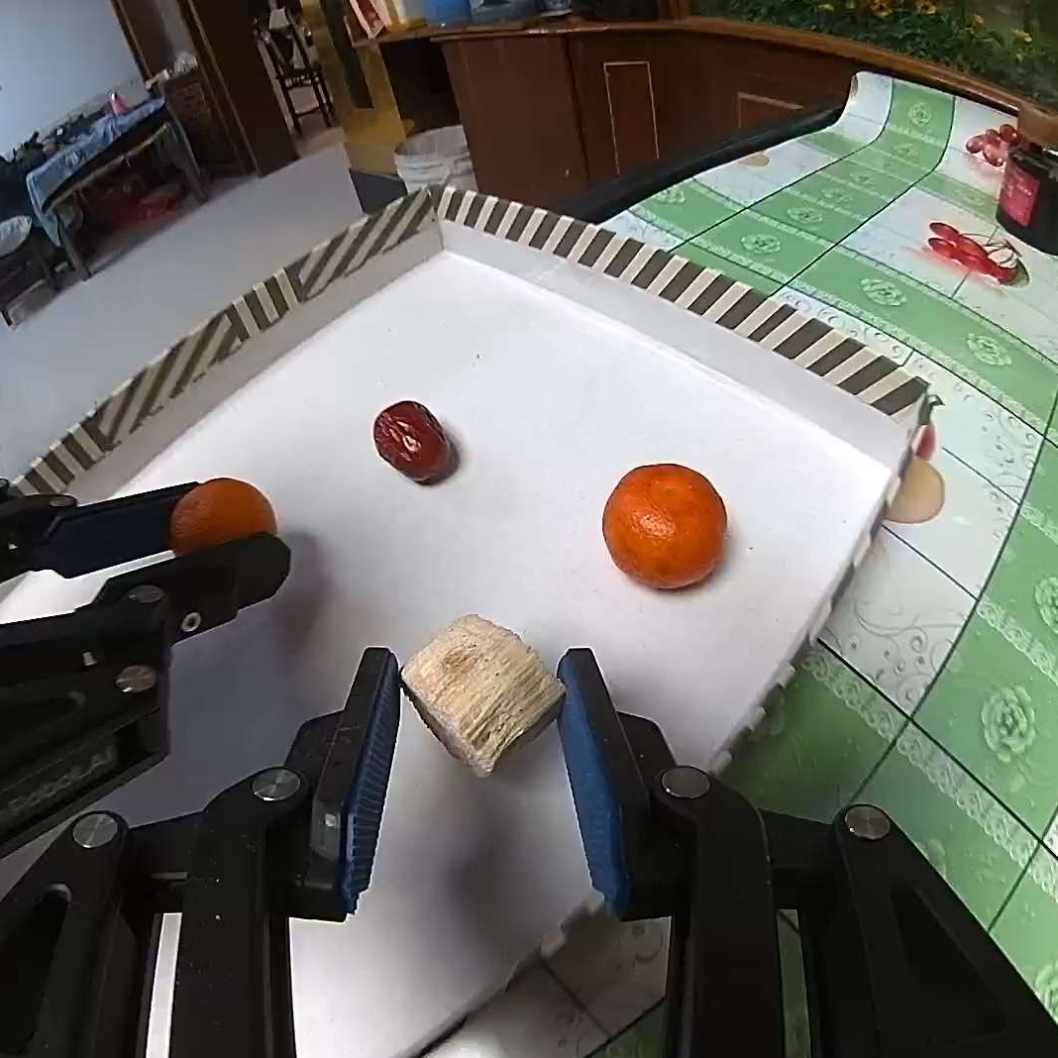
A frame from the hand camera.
Which side of the small orange at [222, 509], left or right, should a spoon go if it must sit between the small orange at [222, 509] and the red date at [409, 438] in the picture?
A. left
B. right
Answer: B.
To bring the small orange at [222, 509] into the middle of the view after focusing on the beige chunk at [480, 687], should I tell the operator to pan left or right?
A. left
B. right
Answer: A.
Suppose the lens is sharp at the distance of the red date. Is the beige chunk blurry from being in front of the focus or behind the focus?
A. behind the focus
B. in front of the focus
Answer: B.
Under the rule 'ignore the beige chunk unless it is the farther of it and the red date from the lens', is the beige chunk ignored?
A. no
B. yes
Answer: B.
